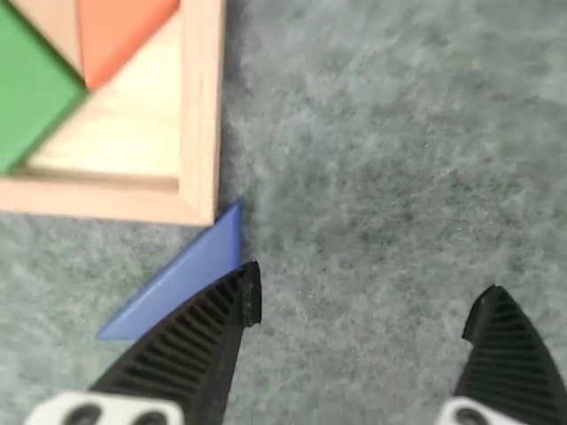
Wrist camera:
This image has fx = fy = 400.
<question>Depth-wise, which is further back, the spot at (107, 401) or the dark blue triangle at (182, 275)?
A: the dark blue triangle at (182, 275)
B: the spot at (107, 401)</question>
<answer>A</answer>
